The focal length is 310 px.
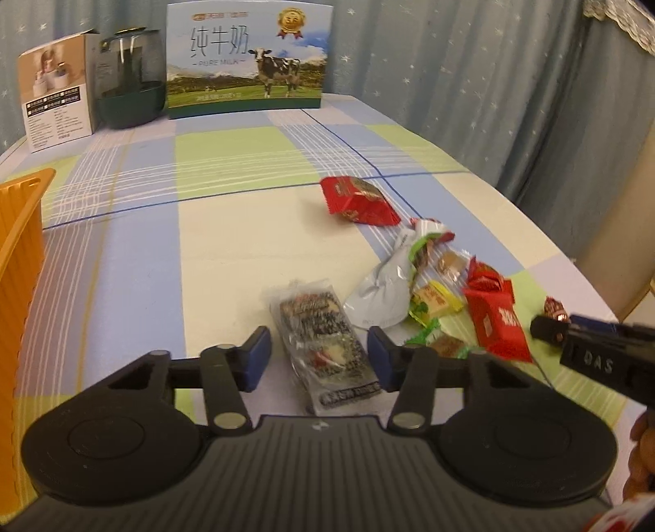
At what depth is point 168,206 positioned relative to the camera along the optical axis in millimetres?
252

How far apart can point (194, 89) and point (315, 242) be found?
369mm

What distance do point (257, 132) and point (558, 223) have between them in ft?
3.865

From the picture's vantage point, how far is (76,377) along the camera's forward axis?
4.99 inches

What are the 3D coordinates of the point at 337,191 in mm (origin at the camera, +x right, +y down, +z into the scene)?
(15, -56, 251)

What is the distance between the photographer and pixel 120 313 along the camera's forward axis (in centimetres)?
16.6

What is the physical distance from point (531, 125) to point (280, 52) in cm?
110.5

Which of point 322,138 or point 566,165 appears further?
point 566,165

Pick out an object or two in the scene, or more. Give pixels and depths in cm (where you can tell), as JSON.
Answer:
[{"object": "dark jar", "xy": [130, 77], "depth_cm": 34.6}, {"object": "red packet", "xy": [356, 200], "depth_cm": 24.4}, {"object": "clear-wrapped dark snack packet", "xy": [319, 347]}, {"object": "orange basket", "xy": [20, 266]}, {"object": "milk carton box", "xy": [247, 57], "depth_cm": 40.9}, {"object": "white box", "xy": [57, 89]}]

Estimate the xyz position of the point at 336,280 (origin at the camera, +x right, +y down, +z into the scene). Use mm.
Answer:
(11, 15, 214)

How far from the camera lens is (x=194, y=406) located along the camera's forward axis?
5.28 inches

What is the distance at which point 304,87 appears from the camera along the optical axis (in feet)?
1.584

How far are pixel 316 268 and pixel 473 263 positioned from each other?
124 millimetres

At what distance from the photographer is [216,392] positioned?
2.79 inches

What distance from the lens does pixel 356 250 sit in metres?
0.240

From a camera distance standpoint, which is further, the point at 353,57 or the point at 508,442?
the point at 353,57

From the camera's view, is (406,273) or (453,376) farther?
(406,273)

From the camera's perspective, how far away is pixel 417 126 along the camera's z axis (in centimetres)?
91.9
